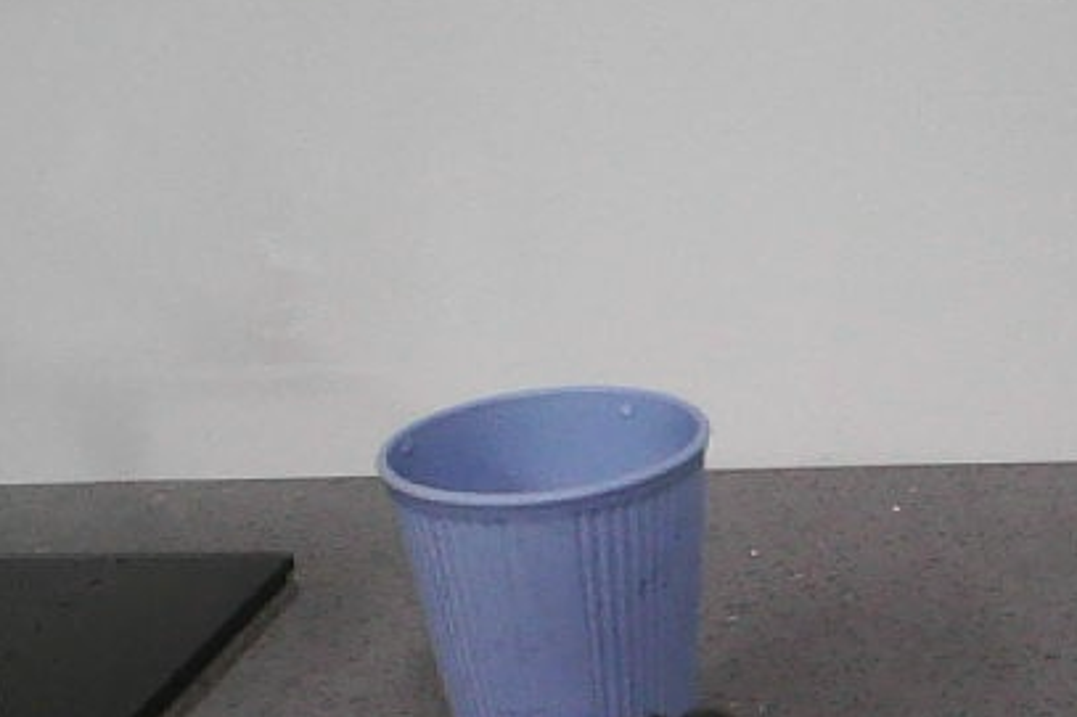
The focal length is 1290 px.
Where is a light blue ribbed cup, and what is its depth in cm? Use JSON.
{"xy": [551, 504], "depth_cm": 28.8}
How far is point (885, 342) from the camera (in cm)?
57.0
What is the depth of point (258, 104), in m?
0.567
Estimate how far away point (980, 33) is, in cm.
51.6
